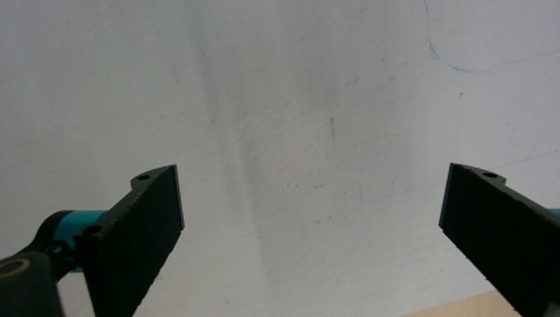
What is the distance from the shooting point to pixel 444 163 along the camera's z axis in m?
0.195

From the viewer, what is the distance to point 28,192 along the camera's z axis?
0.544ft

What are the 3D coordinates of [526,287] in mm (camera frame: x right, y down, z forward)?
(59, 31, 68)

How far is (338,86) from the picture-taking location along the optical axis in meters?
0.167

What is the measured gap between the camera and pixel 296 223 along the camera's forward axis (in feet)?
0.645

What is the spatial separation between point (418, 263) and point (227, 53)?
8.16 inches

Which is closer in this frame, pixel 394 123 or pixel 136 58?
pixel 136 58

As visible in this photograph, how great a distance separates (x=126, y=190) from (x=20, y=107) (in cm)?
6.8

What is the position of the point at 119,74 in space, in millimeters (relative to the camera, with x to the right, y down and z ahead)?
(-84, -44, 150)

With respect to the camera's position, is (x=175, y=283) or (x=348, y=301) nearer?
(x=175, y=283)

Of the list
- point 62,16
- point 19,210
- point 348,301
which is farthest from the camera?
point 348,301

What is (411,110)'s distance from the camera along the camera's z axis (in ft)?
0.586

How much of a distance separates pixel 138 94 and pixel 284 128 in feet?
0.273

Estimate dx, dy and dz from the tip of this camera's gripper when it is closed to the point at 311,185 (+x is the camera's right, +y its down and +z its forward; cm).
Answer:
(1.2, 1.1, 7.5)

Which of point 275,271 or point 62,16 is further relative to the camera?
point 275,271

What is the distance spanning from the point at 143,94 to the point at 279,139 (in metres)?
0.080

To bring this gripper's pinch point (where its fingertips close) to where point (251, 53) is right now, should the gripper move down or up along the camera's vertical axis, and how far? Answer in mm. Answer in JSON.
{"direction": "up", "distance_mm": 63}

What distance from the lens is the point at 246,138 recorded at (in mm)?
171

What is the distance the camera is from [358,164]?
0.187 metres

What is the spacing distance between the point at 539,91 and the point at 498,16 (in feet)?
0.200

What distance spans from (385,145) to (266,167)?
0.078m

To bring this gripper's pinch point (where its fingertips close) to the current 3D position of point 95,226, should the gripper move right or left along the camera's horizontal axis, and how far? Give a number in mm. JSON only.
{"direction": "left", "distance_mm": 48}

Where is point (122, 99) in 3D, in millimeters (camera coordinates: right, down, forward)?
(-85, -32, 155)

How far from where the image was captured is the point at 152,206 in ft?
0.260

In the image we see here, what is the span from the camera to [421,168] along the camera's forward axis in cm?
19.5

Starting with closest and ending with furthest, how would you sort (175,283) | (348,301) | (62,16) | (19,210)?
(62,16) < (19,210) < (175,283) < (348,301)

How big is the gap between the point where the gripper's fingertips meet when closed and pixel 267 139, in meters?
0.065
